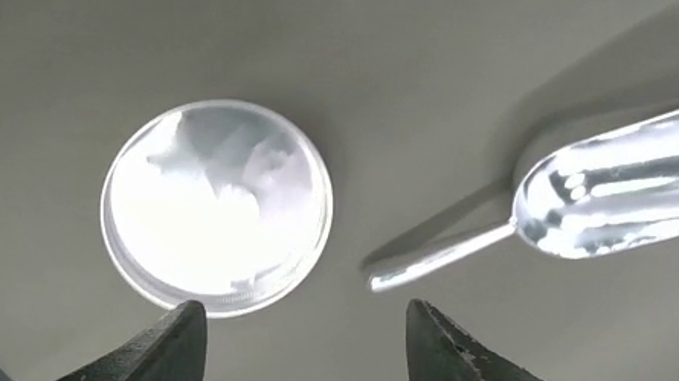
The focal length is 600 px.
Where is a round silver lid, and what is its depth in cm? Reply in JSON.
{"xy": [217, 200], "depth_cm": 23.5}
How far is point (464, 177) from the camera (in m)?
0.26
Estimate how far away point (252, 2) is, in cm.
21.0
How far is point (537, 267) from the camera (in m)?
0.28
